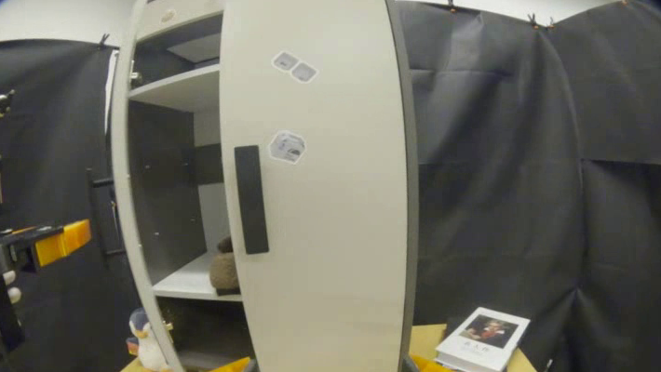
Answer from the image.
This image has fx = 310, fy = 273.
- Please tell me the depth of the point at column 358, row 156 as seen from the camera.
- 407 mm.
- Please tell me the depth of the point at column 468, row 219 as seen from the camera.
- 947 mm.
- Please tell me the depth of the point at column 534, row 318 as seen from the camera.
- 889 mm.
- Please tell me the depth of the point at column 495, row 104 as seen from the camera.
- 928 mm.
